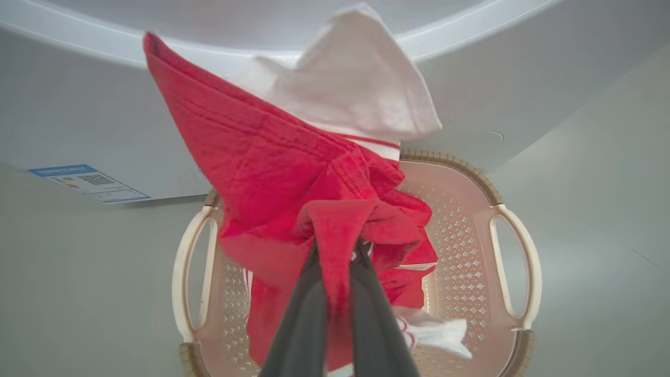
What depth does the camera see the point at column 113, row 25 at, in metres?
~0.157 metres
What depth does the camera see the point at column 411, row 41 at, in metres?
~0.180 metres
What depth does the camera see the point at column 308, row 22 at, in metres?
~0.164 metres
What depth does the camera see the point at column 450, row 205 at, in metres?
~0.256 metres
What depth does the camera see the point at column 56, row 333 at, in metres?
~0.264 metres
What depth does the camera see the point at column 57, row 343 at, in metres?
~0.261 metres
